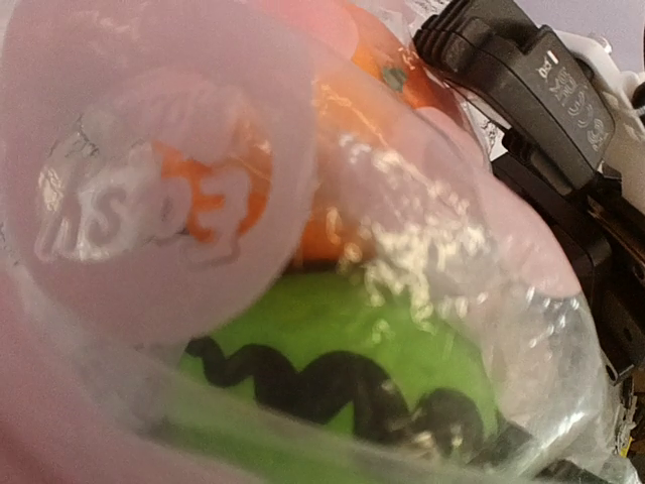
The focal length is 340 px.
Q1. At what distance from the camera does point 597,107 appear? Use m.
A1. 0.053

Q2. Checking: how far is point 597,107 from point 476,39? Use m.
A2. 0.031

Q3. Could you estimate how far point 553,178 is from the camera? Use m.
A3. 0.069

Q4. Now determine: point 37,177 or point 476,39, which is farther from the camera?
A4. point 37,177

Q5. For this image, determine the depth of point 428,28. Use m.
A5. 0.063

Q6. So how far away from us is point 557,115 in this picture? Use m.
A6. 0.053

